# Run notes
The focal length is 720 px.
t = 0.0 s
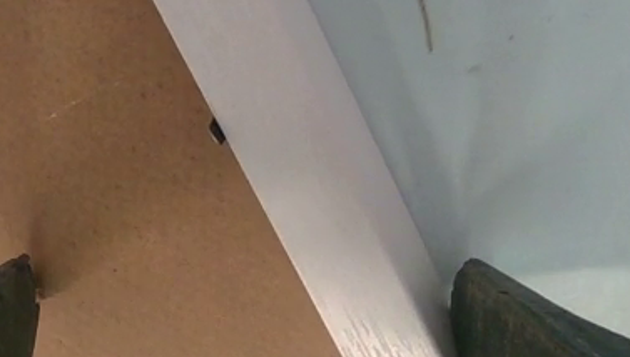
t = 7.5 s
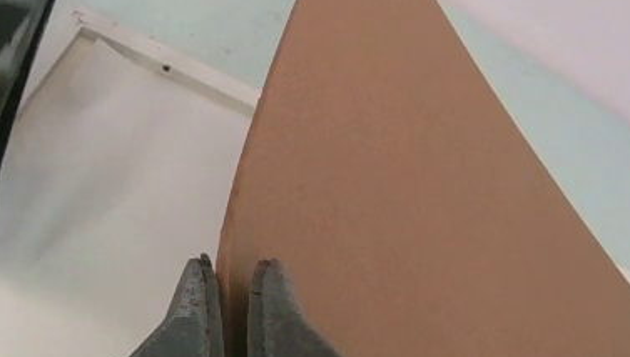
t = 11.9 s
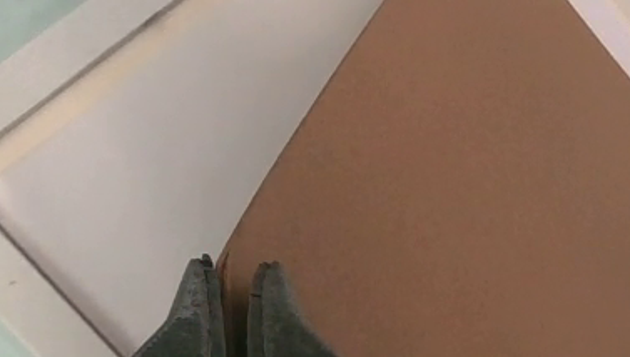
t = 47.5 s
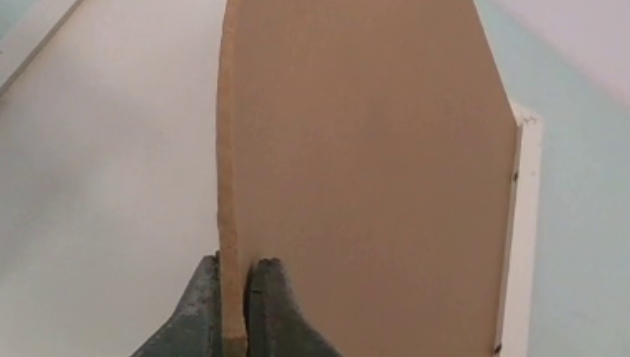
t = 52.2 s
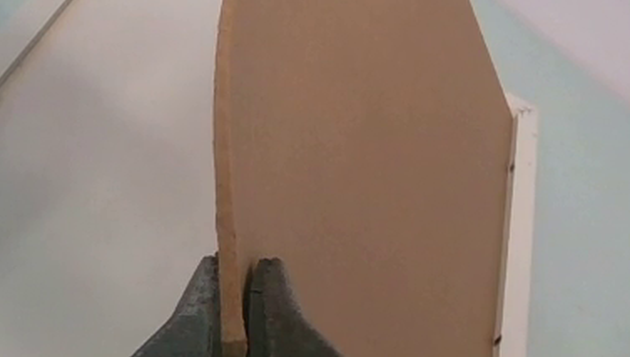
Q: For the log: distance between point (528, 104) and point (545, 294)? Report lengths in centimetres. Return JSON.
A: {"estimate_cm": 16.7}
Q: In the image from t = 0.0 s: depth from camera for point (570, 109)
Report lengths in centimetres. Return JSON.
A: {"estimate_cm": 14.2}
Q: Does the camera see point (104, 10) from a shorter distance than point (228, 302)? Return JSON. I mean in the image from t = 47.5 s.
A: {"estimate": false}
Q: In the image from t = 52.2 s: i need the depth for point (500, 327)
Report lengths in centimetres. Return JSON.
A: {"estimate_cm": 43.5}
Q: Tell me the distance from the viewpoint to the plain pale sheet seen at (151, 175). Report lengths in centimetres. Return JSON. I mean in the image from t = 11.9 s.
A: {"estimate_cm": 26.2}
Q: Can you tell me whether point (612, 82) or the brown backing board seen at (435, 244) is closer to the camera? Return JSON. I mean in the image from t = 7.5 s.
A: {"estimate": "brown backing board seen at (435, 244)"}
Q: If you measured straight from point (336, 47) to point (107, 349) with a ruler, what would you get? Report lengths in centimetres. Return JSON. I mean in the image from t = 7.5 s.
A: {"estimate_cm": 19.9}
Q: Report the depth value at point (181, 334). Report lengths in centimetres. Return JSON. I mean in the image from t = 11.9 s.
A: {"estimate_cm": 10.0}
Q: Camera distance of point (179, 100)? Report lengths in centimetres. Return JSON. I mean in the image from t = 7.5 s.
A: {"estimate_cm": 45.9}
